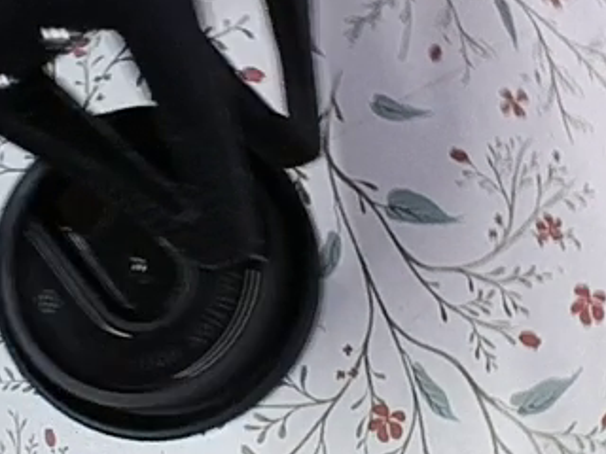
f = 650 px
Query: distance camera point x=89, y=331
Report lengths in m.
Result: Depth: 0.142 metres.
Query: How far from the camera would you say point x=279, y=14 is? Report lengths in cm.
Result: Somewhere near 16.6 centimetres.
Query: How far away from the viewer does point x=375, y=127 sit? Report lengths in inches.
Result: About 11.0 inches.
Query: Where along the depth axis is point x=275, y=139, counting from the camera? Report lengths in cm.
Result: Somewhere near 18.1 centimetres.
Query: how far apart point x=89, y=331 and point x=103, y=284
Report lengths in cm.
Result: Around 1.2 centimetres.
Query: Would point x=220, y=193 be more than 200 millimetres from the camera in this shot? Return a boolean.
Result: False
